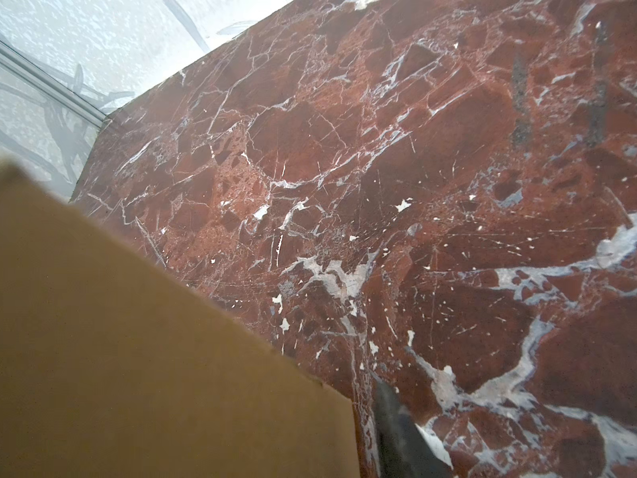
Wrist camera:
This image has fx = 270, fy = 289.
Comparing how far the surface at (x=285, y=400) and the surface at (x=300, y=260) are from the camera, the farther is the surface at (x=300, y=260).
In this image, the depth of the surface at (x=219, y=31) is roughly 53.3 cm.
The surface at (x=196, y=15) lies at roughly 51.2 cm from the camera.
